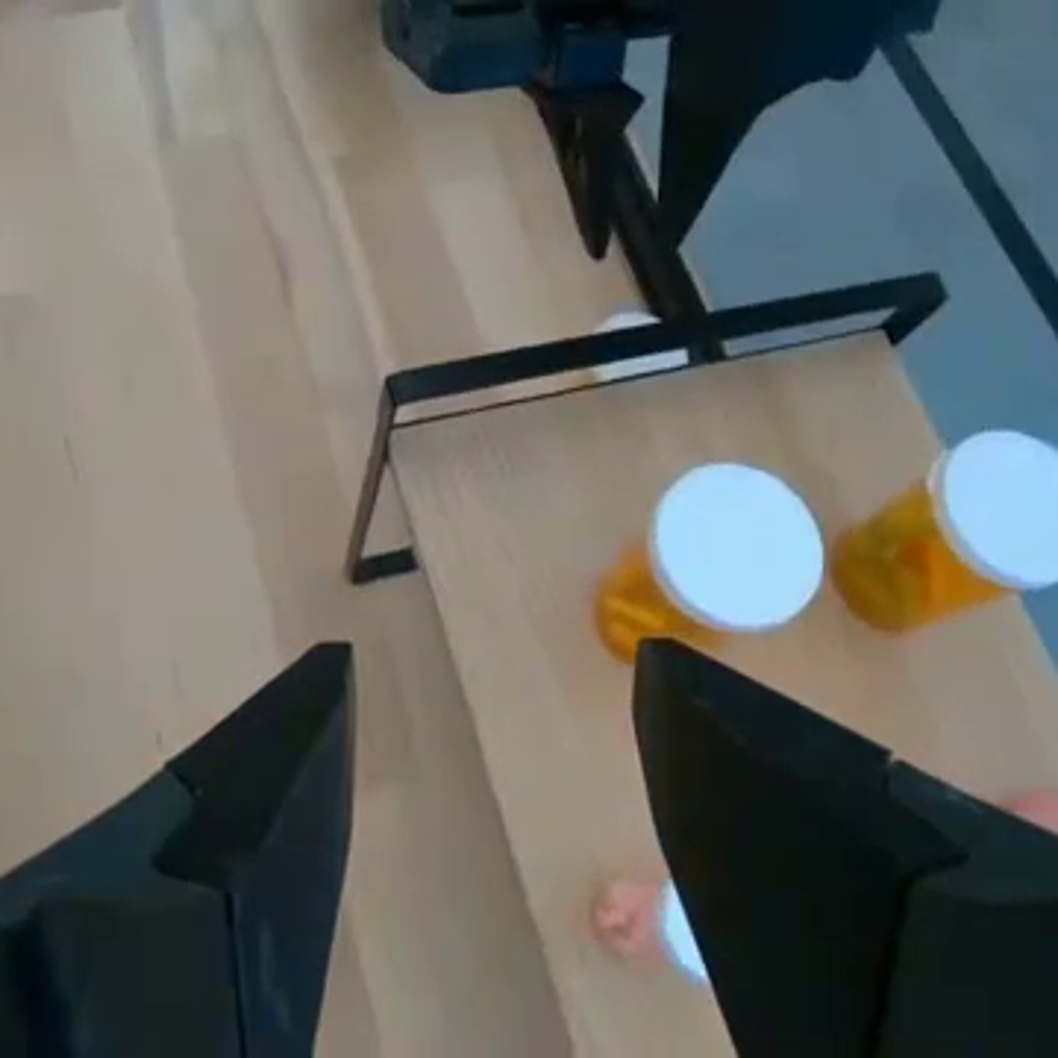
Could a parallel gripper set to 6.7 centimetres close around the white cap seen at (733, 545)? (Y/N)
Y
From where this photo was taken, how far away is the white cap seen at (733, 545)? Roughly is fine.
25 centimetres
